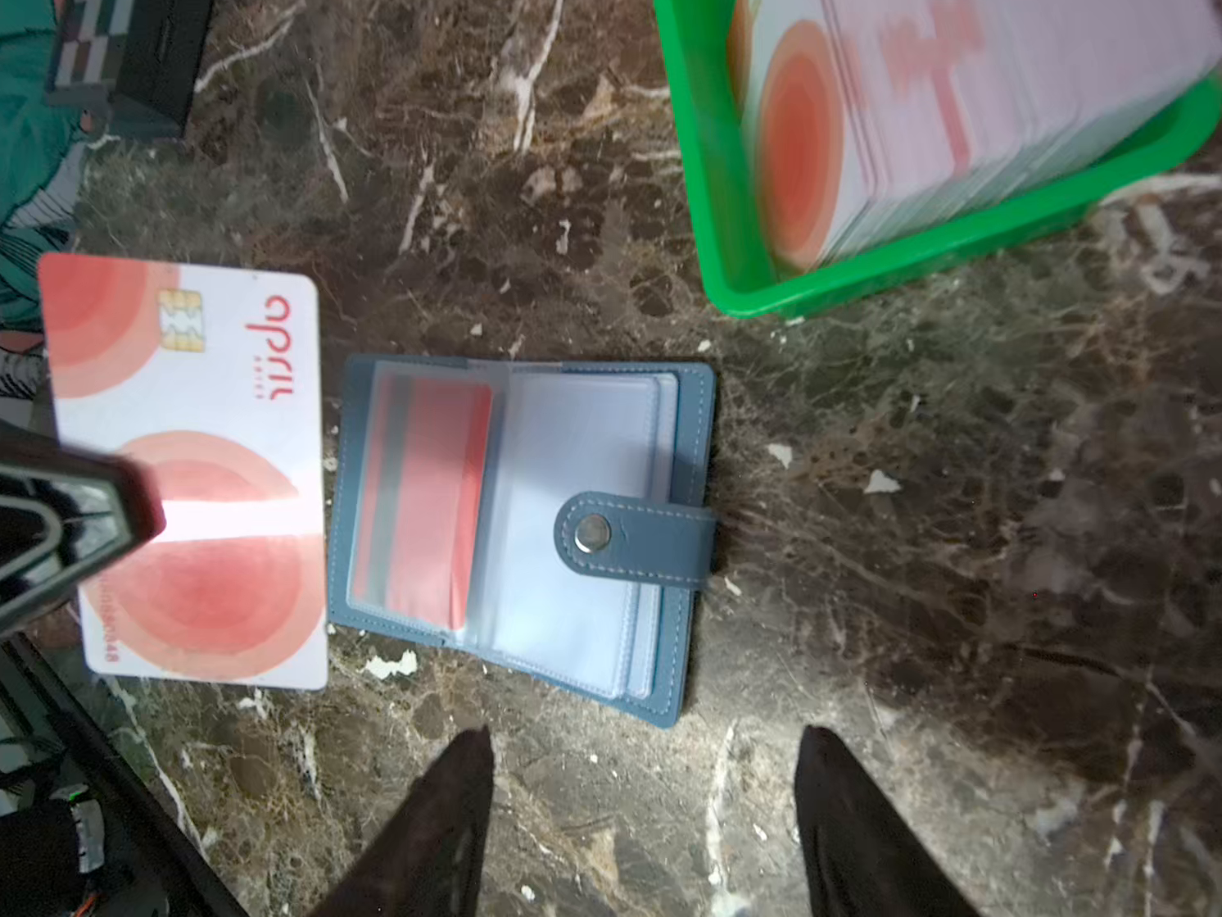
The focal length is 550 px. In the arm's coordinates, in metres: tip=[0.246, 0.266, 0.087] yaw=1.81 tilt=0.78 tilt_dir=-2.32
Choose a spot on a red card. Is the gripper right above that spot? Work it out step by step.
Red card: pixel (426, 495)
Where the gripper would land: (763, 668)
Gap right in the picture ≈ -0.122 m
Gap up in the picture ≈ 0.048 m
Picture right, in the arm's axes = (cos(yaw), sin(yaw)) = (cos(1.81), sin(1.81)) = (-0.237, 0.972)
Picture up, in the arm's axes = (-sin(yaw), cos(yaw)) = (-0.972, -0.237)
Move = gap right × picture right + gap up × picture up = -0.122 × (-0.237, 0.972) + 0.048 × (-0.972, -0.237) = (-0.018, -0.130) m
Target = tip + move = (0.246, 0.266) + (-0.018, -0.130) = (0.228, 0.136) m
Distance to move = √((-0.018)² + (-0.130)²) = 0.131 m
Lined up (within 0.02 m)? 0.131 ≥ 0.02, so no
